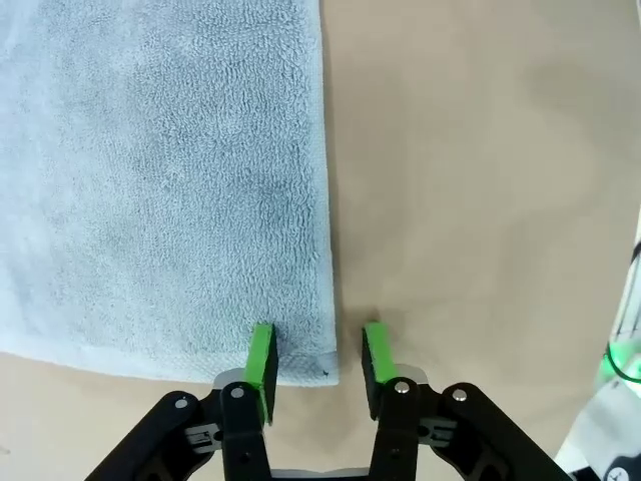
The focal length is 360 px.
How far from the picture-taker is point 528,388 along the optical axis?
0.532 ft

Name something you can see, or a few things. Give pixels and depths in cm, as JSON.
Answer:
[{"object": "matt table", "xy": [482, 179], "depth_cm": 13.1}]

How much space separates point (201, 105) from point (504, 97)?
11.6cm

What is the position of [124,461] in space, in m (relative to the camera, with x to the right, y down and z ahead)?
(-0.050, 0.055, 0.073)

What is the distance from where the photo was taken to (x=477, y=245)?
0.139 meters

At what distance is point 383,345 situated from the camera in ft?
0.424

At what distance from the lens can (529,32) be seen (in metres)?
0.110

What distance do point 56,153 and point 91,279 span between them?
0.062 m

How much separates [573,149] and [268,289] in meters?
0.143

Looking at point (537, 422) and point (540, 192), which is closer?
point (540, 192)

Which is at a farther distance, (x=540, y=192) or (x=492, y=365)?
(x=492, y=365)

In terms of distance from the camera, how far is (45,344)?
0.551ft

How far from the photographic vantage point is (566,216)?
133 millimetres

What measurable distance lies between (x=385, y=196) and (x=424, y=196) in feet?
0.050

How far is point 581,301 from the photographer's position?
0.475ft

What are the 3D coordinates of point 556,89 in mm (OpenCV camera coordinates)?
(97, -65, 116)

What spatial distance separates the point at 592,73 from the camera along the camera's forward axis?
0.366 ft

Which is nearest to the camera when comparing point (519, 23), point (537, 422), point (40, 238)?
point (519, 23)
